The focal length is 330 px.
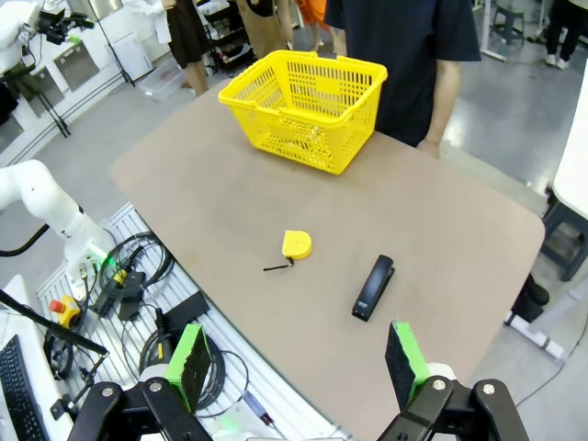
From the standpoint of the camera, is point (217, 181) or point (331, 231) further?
point (217, 181)

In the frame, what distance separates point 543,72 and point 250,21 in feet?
9.39

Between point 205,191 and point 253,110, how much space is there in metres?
0.26

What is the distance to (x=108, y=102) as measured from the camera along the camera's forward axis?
3552 mm

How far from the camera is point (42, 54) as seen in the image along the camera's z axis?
2799mm

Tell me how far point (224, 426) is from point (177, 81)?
348.6cm

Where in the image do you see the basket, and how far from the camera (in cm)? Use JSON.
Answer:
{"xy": [294, 137], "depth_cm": 73.5}

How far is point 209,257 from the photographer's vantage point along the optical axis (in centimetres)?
72.3

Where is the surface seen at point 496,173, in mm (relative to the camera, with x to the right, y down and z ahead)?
(1305, -350, 1857)

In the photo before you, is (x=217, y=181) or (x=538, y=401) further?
(x=538, y=401)

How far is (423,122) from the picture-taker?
97.9 centimetres

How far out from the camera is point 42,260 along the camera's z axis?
2152mm

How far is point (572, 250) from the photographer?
1400 millimetres

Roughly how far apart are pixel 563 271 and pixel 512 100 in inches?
63.79

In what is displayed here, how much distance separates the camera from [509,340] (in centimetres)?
124.2

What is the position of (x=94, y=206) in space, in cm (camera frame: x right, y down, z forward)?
(-163.6, -17.2, 237.9)

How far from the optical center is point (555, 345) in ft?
3.67

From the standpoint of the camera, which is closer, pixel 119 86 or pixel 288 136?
pixel 288 136
